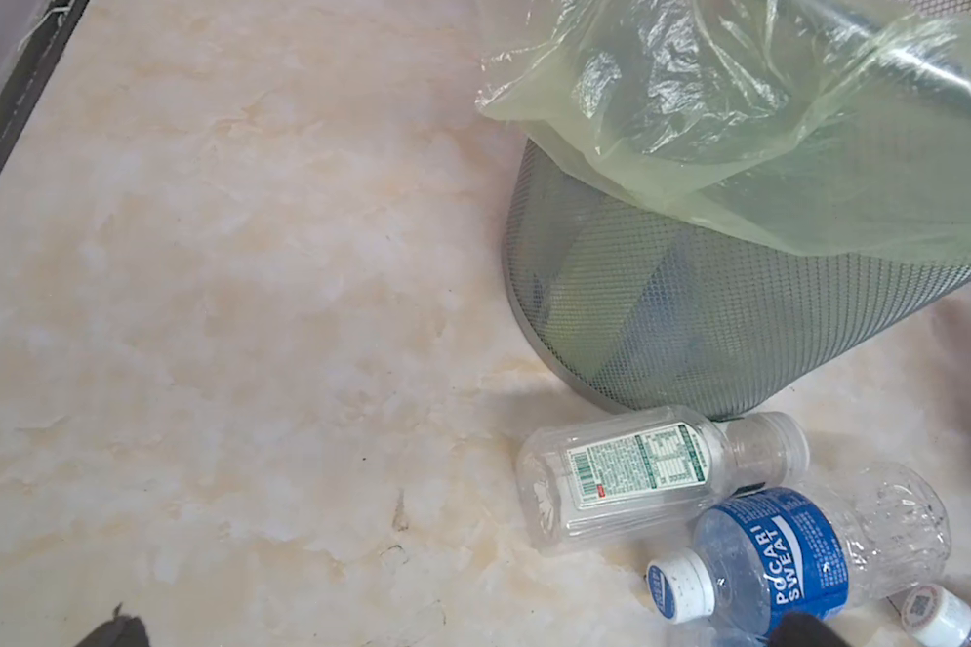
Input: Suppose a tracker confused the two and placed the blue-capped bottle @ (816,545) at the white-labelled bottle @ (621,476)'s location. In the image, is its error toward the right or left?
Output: left
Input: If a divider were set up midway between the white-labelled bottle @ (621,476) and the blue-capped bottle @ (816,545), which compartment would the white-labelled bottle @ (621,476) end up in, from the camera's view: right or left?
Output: left
